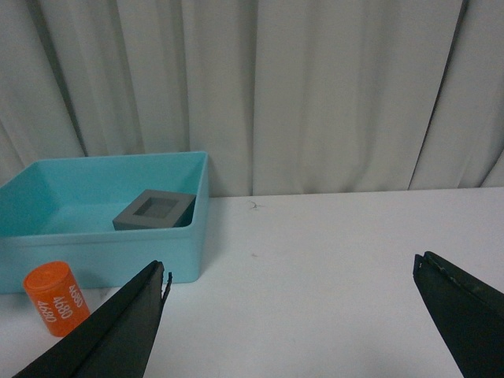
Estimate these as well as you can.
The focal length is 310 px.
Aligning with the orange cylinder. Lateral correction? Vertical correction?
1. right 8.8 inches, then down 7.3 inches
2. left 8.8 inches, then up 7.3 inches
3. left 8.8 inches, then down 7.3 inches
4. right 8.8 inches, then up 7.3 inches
3

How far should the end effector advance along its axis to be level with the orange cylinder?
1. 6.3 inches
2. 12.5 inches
1

